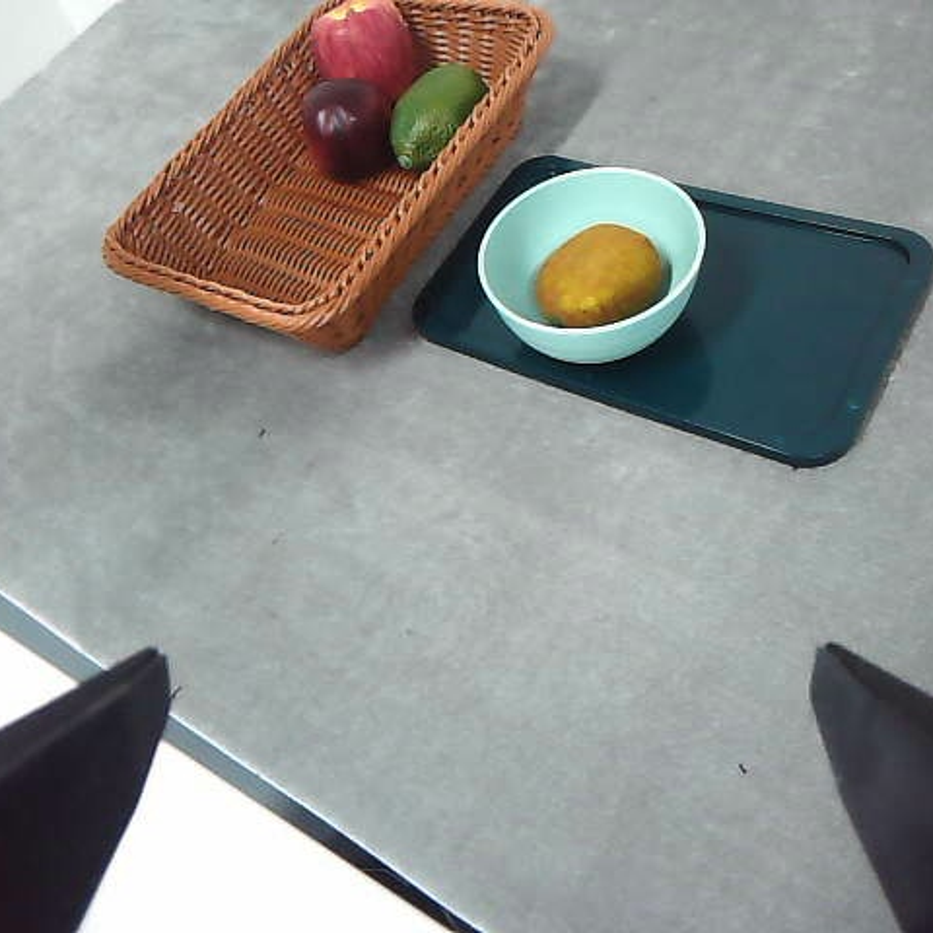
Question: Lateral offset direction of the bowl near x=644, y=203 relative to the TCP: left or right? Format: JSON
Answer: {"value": "right"}

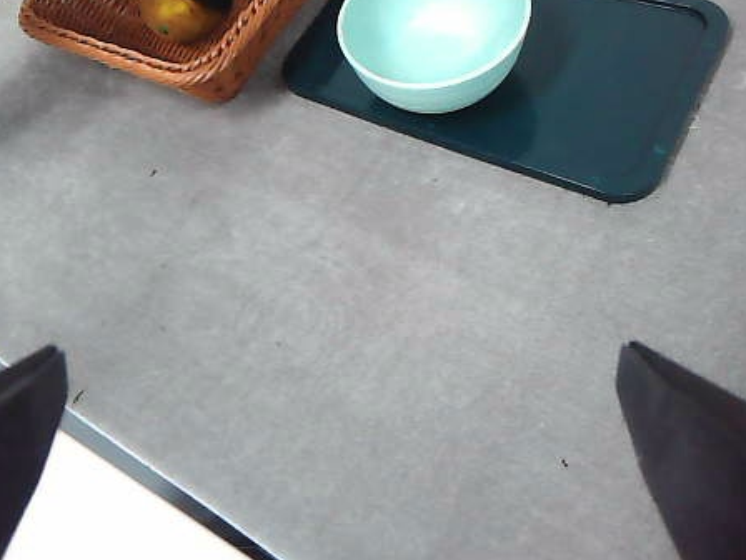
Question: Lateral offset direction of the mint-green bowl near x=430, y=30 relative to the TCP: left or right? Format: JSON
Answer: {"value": "right"}

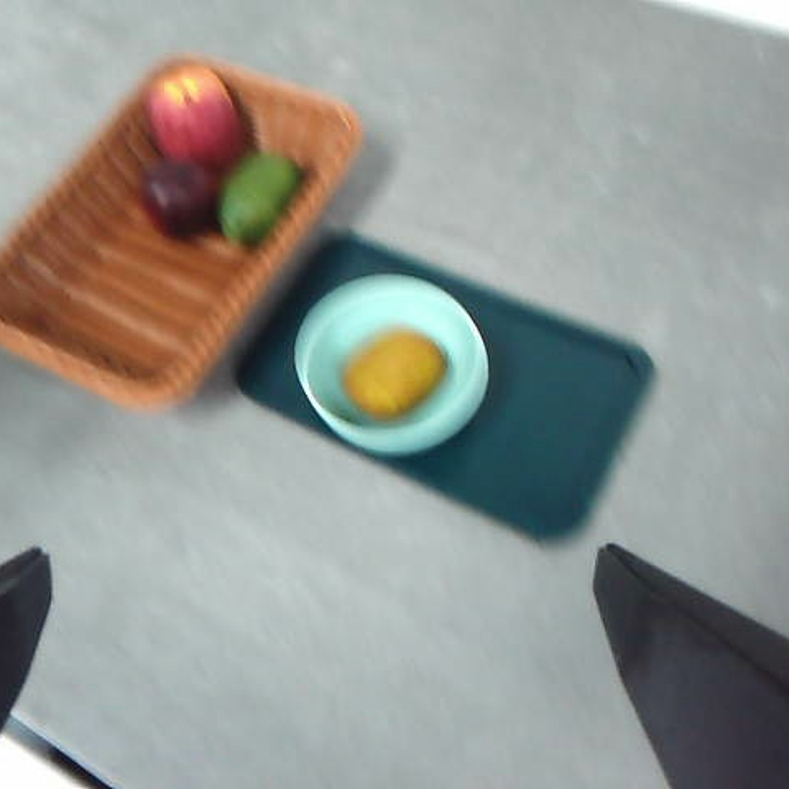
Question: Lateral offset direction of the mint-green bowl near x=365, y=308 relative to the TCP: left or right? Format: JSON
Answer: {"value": "right"}

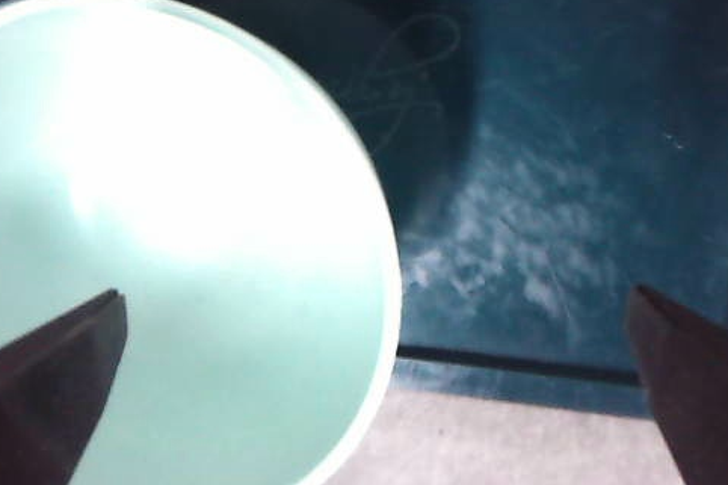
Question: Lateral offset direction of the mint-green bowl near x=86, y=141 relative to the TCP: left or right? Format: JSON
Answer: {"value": "left"}

